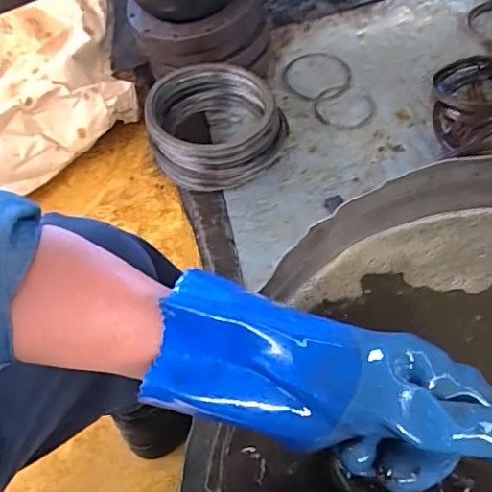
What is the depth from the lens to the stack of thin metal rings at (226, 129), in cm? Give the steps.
Opposite edges: (146, 127), (287, 127)
Physical size across the line of sight ≈ 24.9 cm
Size in the image = 287 − 146 = 141 px
Focal length ≈ 540 px
Distance from the camera = focal length × physical size ÷ size in the image = 540 × 24.9 ÷ 141 = 95.4 cm
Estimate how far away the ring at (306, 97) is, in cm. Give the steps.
Opposite edges: (280, 76), (352, 76)
Physical size across the line of sight ≈ 14.5 cm
Size in the image = 352 − 280 = 72 px
Distance from the camera = focal length × physical size ÷ size in the image = 540 × 14.5 ÷ 72 = 108.8 cm
